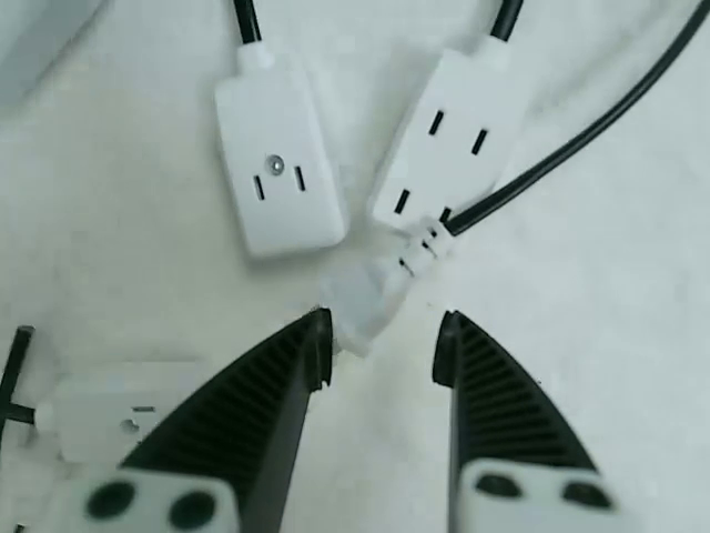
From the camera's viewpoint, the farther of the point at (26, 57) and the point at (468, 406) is the point at (26, 57).
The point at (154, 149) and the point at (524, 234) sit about 0.123 m from each other.
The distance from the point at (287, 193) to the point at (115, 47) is 0.077 m.
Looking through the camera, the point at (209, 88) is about 0.159 m away.
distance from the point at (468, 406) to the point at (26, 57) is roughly 0.173 m
